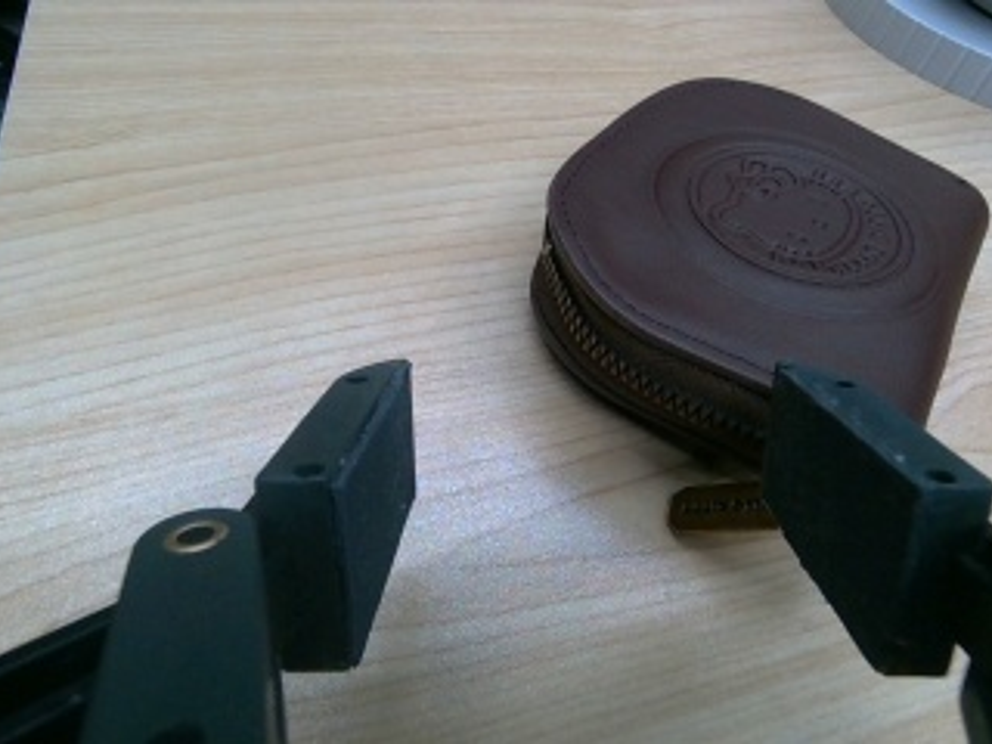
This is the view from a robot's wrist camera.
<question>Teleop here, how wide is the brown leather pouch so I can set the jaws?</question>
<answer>Something like 8.3 cm.</answer>
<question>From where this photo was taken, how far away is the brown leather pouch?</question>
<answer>It's 13.8 cm away.</answer>
